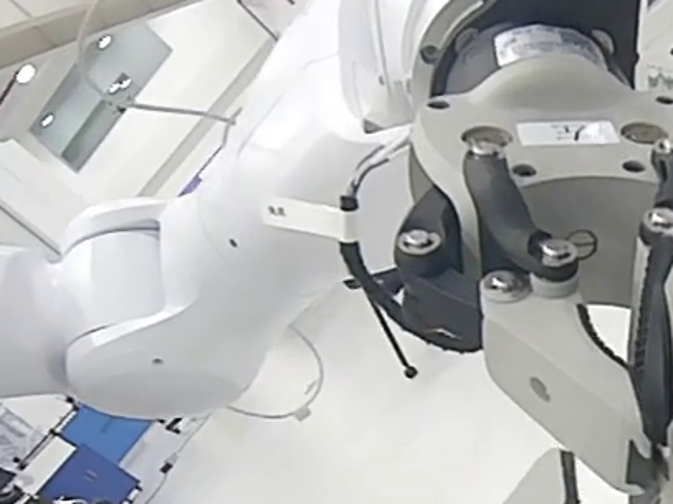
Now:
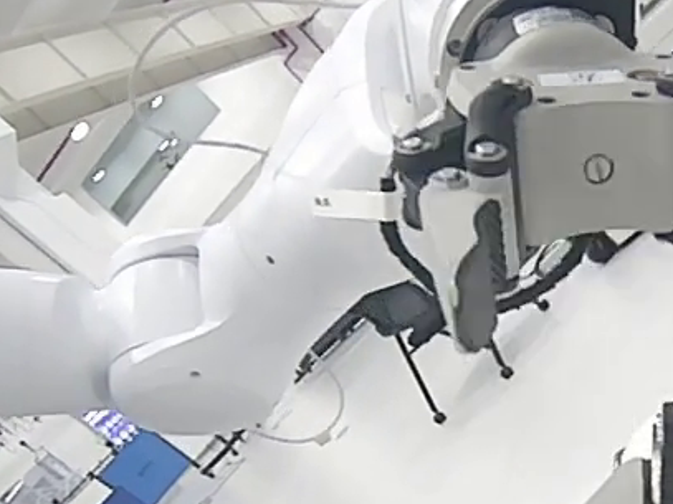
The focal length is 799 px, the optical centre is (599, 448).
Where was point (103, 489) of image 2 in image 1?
[65, 447]
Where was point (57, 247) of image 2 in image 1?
[6, 196]
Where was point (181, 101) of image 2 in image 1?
[130, 41]
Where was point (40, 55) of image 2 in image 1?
out of view
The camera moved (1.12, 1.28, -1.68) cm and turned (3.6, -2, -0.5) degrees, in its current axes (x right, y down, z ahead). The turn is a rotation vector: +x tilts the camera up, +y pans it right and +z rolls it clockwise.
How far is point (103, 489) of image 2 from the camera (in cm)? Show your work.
In image 1: (65, 447)
Lens distortion: too large to triangulate
Depth by eye: about 445.8 cm
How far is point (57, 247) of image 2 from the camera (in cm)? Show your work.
In image 1: (6, 196)
Lens distortion: too large to triangulate
Depth by eye: about 418.5 cm
